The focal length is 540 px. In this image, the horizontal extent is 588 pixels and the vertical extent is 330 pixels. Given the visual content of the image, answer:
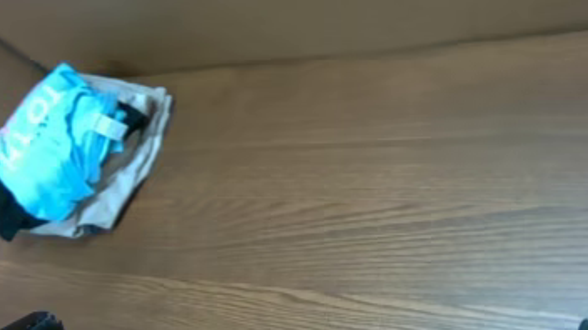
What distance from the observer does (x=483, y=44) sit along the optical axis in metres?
0.74

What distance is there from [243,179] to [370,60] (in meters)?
0.26

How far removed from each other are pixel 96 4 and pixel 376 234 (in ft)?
1.81

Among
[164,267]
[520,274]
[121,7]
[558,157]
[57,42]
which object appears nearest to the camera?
[520,274]

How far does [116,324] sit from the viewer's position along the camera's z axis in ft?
2.50

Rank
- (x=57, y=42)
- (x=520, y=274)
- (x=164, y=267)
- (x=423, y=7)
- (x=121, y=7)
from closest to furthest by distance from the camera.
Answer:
(x=520, y=274) → (x=423, y=7) → (x=164, y=267) → (x=121, y=7) → (x=57, y=42)

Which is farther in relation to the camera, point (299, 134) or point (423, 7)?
point (299, 134)

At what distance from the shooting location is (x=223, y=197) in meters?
0.80

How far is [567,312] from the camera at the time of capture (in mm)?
537

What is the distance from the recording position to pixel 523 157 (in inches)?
25.05

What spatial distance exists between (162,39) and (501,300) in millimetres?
650

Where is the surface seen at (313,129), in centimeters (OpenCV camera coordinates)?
(2.9, -5.3, 79.0)

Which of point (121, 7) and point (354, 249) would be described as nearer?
point (354, 249)

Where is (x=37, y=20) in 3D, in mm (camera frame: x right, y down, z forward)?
(-427, -242, 913)

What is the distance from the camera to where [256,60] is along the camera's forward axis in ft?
2.99

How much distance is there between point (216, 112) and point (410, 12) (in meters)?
0.35

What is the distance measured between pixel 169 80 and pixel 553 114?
646mm

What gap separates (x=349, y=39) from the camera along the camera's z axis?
800 mm

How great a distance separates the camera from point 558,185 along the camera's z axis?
23.71 inches

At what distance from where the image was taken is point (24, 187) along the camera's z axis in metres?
0.80

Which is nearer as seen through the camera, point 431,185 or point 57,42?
point 431,185

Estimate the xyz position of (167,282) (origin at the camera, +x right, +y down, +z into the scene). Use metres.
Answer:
(-0.173, 0.162, 0.763)

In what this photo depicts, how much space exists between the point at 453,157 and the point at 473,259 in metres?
0.14
